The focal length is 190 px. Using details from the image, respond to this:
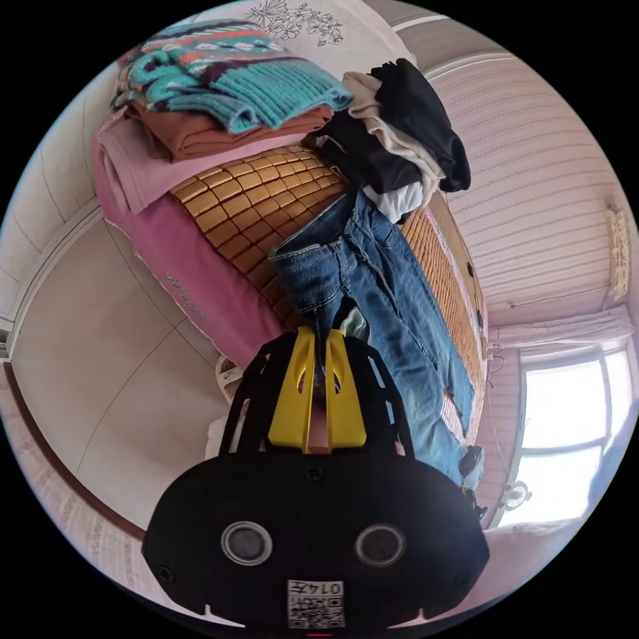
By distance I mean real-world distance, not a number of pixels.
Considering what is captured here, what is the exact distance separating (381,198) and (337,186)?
98 mm

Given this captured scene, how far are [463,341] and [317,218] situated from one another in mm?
948

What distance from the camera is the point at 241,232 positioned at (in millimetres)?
212

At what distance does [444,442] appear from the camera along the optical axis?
527 millimetres

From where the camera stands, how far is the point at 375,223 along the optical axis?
35.5 centimetres

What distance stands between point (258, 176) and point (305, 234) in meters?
0.128

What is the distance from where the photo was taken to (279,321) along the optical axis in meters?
0.234

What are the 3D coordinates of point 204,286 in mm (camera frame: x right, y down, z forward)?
(-157, -51, 213)

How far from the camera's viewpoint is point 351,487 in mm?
41

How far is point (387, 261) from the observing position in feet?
1.177

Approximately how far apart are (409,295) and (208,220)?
0.423 m

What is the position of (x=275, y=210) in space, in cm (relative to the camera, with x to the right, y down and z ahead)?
(-7.2, -17.3, 24.6)

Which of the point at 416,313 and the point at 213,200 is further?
the point at 416,313

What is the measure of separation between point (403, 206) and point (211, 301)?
41.5 centimetres

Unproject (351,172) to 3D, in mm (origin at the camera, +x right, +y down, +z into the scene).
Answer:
(61, -335, 325)

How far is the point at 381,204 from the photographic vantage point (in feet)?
1.133

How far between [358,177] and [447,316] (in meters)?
0.622

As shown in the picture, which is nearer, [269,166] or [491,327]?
[269,166]

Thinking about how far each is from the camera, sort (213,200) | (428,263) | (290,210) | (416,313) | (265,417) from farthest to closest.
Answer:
(428,263)
(416,313)
(290,210)
(213,200)
(265,417)

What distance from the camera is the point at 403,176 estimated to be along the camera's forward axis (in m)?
0.280

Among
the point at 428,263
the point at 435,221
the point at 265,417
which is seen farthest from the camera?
the point at 435,221

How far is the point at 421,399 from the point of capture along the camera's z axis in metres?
0.420

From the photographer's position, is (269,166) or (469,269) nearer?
(269,166)
